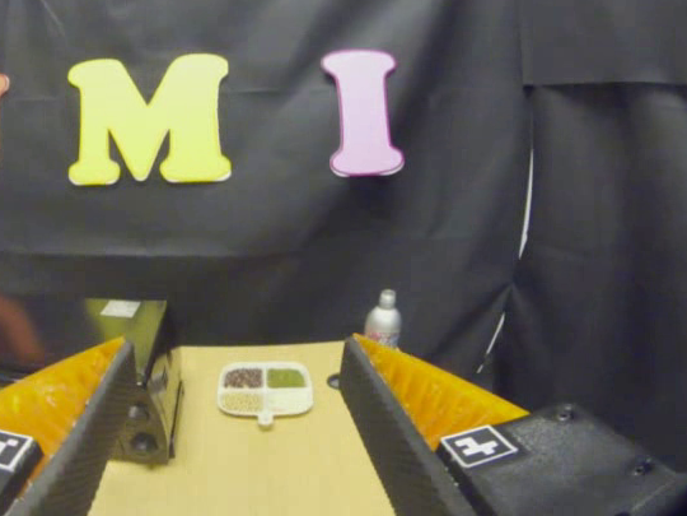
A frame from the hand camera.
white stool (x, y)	no white stool in this image
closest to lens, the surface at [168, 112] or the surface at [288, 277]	the surface at [168, 112]
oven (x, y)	[12, 343]
